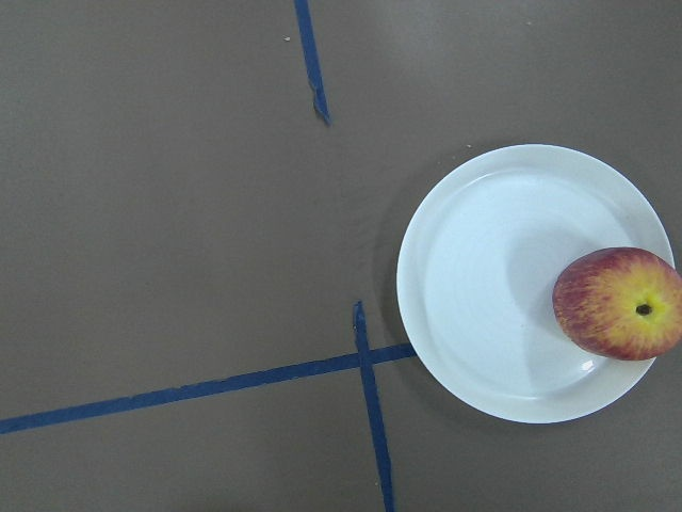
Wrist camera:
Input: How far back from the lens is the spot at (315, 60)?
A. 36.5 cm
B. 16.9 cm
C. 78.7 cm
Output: A
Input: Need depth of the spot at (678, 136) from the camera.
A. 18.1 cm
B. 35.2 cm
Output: B
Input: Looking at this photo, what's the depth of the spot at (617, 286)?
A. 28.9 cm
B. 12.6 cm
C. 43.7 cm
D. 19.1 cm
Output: A
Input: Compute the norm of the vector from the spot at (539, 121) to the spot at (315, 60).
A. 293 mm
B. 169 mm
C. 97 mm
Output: B
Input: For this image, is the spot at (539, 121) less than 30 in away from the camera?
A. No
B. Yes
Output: B
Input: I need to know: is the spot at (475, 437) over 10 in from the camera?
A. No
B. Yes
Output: B
